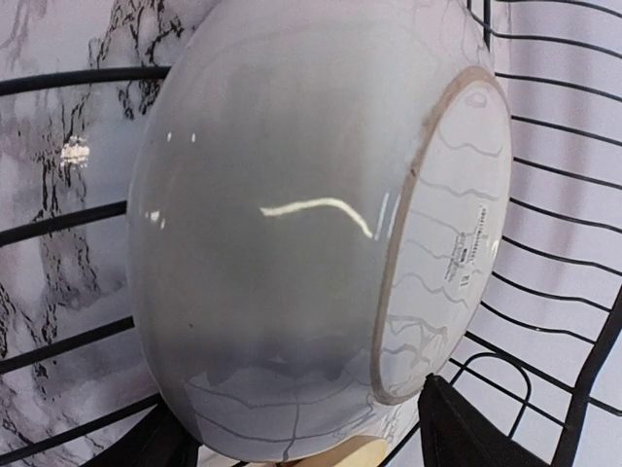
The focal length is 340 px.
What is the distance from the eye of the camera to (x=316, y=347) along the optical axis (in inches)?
2.68

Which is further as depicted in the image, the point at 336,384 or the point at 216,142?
the point at 336,384

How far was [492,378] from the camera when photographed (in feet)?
1.21

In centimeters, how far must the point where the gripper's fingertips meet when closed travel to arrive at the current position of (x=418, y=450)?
51.5

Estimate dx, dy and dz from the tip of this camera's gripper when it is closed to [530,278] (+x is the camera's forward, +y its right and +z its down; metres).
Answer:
(0.235, 0.263, 0.005)

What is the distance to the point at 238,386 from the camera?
0.07 meters

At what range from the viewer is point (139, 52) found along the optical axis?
0.222 ft

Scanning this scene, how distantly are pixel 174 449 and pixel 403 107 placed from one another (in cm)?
9.9

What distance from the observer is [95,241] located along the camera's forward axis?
7.5 cm

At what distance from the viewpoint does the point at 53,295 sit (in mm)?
69

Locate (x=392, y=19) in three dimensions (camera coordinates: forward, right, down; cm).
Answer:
(6.1, 1.9, -4.6)

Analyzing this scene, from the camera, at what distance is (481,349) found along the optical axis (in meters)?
0.38

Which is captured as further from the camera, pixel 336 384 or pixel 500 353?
pixel 500 353

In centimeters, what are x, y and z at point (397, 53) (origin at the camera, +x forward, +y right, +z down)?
(6.2, 2.0, -3.8)

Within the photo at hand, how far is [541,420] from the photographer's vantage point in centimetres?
31.6

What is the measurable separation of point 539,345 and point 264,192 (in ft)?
1.39

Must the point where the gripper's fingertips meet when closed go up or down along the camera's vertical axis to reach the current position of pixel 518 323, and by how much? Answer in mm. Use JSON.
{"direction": "down", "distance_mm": 62}

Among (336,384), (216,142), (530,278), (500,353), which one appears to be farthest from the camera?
(500,353)

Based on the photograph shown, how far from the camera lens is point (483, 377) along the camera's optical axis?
37.8cm

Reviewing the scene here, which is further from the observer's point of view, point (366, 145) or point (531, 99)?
point (531, 99)

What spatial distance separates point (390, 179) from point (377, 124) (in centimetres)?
1.1

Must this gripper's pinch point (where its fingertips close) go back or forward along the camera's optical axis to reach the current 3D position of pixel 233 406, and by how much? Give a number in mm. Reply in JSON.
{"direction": "back", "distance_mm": 23}

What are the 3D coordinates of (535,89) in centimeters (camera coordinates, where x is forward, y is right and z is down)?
(28.9, 25.9, -15.8)

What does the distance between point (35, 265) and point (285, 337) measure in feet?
0.21

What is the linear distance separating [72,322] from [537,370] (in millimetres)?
460

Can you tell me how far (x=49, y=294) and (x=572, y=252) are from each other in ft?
1.40

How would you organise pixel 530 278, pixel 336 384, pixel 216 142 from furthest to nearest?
1. pixel 530 278
2. pixel 336 384
3. pixel 216 142
